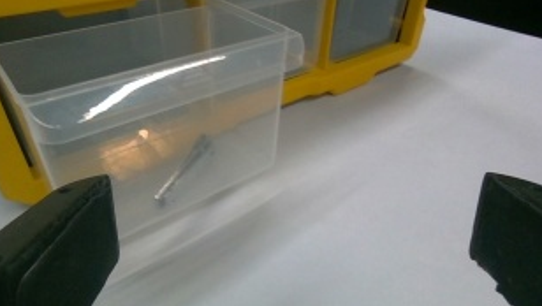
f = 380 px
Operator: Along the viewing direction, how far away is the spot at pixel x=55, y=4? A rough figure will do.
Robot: The depth at the spot at pixel x=55, y=4 is 18 centimetres.
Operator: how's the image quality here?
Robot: it's a bit soft and grainy, with a bright glare on the clear plastic.
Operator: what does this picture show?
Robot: a yellow-framed storage organizer on a white surface with a clear plastic drawer pulled out, holding a small metal piece that looks like a screw, with dark gripper fingers at the edges.
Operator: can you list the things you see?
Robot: clear drawer, yellow organizer, small metal screw, white surface, two black gripper fingers
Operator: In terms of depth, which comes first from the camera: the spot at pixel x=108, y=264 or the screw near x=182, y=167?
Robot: Depth-wise, of the spot at pixel x=108, y=264 and the screw near x=182, y=167, the nearer is the spot at pixel x=108, y=264.
